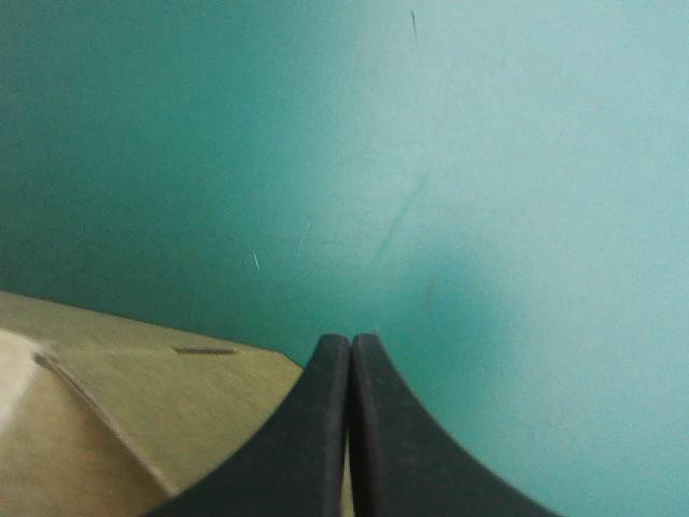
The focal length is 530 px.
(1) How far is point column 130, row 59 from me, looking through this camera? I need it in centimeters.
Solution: 31.1 centimeters
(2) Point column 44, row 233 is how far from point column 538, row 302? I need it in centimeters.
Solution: 28.1 centimeters
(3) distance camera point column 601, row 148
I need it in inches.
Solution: 10.2 inches
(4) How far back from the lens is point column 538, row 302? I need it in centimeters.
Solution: 26.3 centimeters
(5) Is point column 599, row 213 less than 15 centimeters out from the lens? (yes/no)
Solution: No
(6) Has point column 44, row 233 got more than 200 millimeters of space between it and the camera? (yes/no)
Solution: Yes
